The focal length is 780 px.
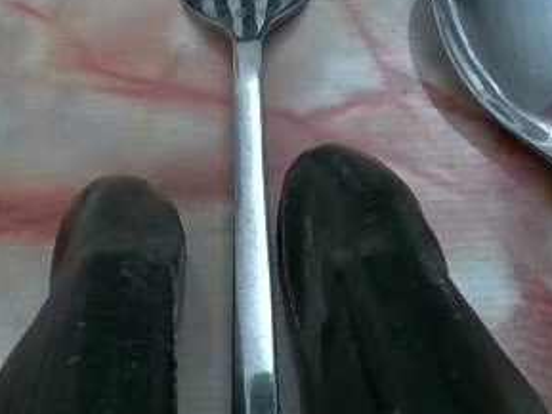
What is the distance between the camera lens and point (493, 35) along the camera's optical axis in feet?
0.377

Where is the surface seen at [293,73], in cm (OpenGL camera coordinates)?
(0.3, 2.2, -12.7)

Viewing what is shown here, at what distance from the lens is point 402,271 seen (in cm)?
7.8

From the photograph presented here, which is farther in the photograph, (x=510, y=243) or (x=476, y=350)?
(x=510, y=243)

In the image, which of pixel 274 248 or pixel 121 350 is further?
pixel 274 248

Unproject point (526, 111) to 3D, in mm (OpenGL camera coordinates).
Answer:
(35, 14, -114)

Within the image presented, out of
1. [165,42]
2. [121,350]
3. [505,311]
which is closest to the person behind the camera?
[121,350]

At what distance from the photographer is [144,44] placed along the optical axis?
0.429 ft

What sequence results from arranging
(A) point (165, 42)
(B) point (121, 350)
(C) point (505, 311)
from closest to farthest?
(B) point (121, 350)
(C) point (505, 311)
(A) point (165, 42)

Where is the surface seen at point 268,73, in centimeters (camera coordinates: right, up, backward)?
(-0.1, 2.2, -12.7)

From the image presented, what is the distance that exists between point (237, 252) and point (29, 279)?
3.2 cm

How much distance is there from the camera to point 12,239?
0.116 metres

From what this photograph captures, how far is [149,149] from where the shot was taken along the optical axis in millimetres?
122

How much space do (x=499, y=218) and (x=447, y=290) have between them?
4.0cm

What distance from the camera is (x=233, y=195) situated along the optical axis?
116 millimetres

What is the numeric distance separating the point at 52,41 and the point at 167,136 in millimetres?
30

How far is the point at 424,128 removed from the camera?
0.122 meters

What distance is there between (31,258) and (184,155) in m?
0.028

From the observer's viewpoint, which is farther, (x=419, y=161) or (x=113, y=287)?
(x=419, y=161)

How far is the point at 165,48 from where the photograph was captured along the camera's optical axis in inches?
5.13

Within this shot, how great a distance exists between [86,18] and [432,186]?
6.6 centimetres

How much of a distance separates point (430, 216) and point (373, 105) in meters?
0.020

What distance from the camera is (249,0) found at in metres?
0.131
